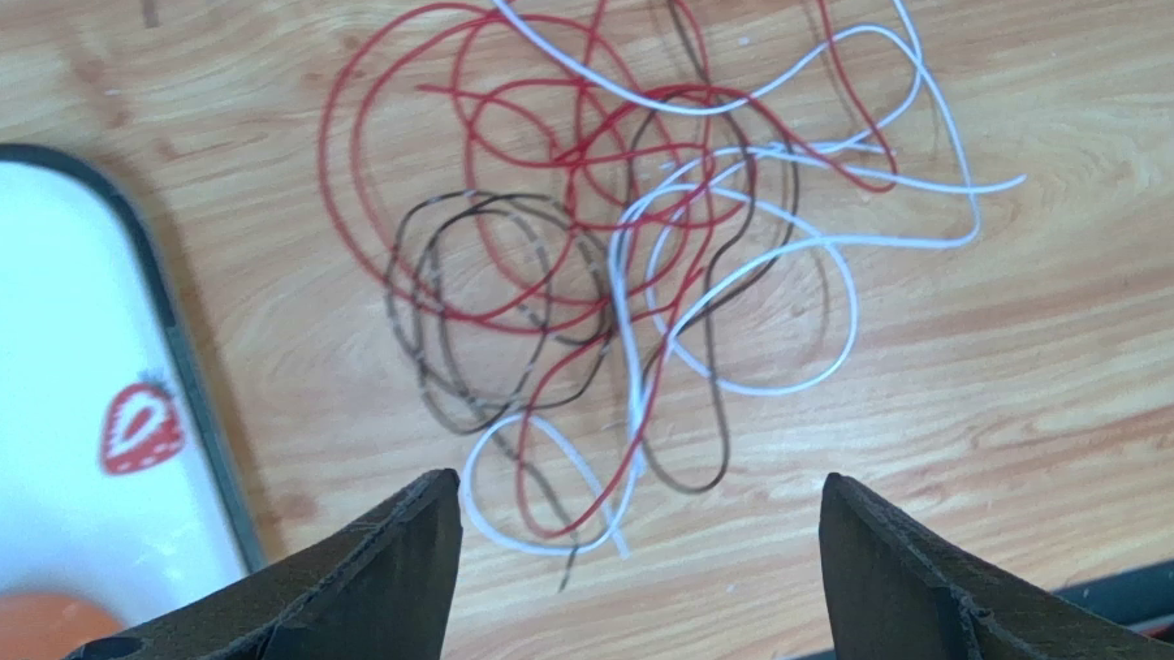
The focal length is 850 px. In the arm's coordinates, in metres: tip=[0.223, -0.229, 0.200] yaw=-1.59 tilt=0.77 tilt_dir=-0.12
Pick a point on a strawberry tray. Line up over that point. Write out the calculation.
Strawberry tray: at (16, 467)
Where the gripper would land: (598, 384)
Gap right in the picture ≈ -0.220 m
Gap up in the picture ≈ -0.031 m
Picture right, in the arm's axes = (cos(yaw), sin(yaw)) = (cos(-1.59), sin(-1.59)) = (-0.019, -1.000)
Picture up, in the arm's axes = (-sin(yaw), cos(yaw)) = (1.000, -0.019)
Move = gap right * picture right + gap up * picture up = -0.220 * (-0.019, -1.000) + (-0.031) * (1.000, -0.019) = (-0.027, 0.221) m
Goal = tip + move = (0.223, -0.229) + (-0.027, 0.221) = (0.196, -0.008) m
Length of the move = sqrt((-0.027)^2 + 0.221^2) = 0.223 m
Lined up to begin with (within 0.02 m)? 0.223 >= 0.02, so no
